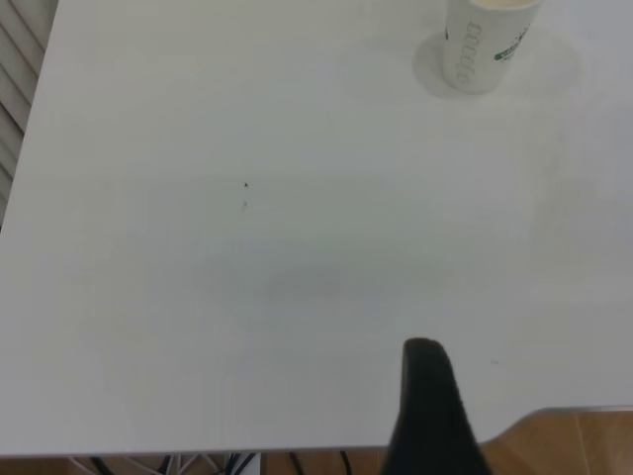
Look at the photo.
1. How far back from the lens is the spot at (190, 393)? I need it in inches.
18.5
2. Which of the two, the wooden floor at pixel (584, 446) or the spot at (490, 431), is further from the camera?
wooden floor at pixel (584, 446)
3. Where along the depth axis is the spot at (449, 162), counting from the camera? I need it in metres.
0.558
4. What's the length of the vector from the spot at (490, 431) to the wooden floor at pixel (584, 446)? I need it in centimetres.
90.4
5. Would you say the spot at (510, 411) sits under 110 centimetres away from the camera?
yep
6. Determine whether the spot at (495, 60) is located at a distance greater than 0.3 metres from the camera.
yep
